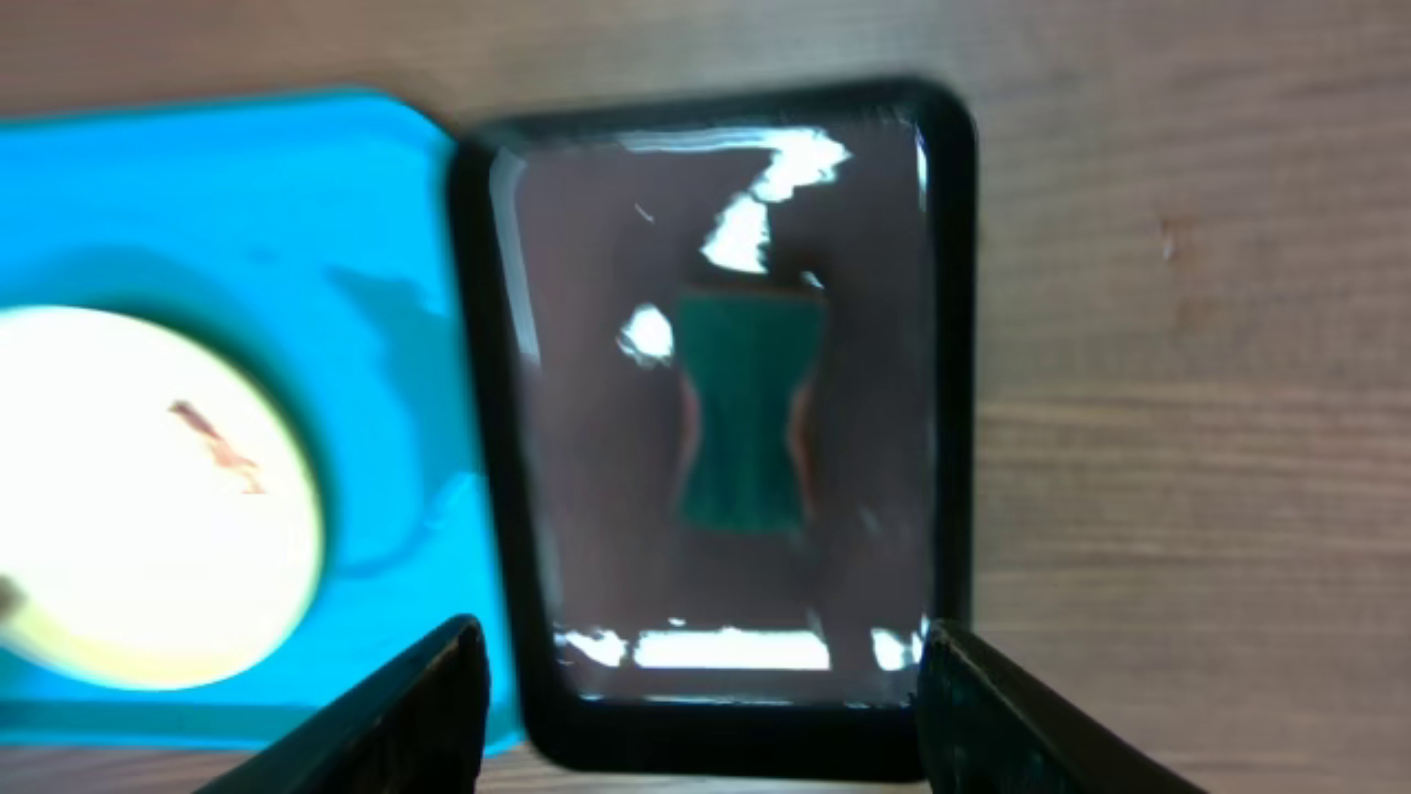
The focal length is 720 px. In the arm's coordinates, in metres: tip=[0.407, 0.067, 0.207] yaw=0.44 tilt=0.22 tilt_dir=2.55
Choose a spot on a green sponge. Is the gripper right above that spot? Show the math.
Green sponge: pixel (746, 331)
Spot straight below the gripper: (760, 360)
Gap right in the picture: about -0.006 m
Gap up in the picture: about 0.011 m
Picture right, in the arm's axes = (cos(yaw), sin(yaw)) = (cos(0.44), sin(0.44)) = (0.905, 0.426)
Picture up, in the arm's axes = (-sin(yaw), cos(yaw)) = (-0.426, 0.905)
Move = gap right * picture right + gap up * picture up = -0.006 * (0.905, 0.426) + 0.011 * (-0.426, 0.905) = (-0.010, 0.007) m
New position = tip + move = (0.407, 0.067) + (-0.010, 0.007) = (0.397, 0.074) m
Distance to move = sqrt((-0.010)^2 + 0.007^2) = 0.012 m
Lined up (within 0.02 m)? 0.012 < 0.02, so yes
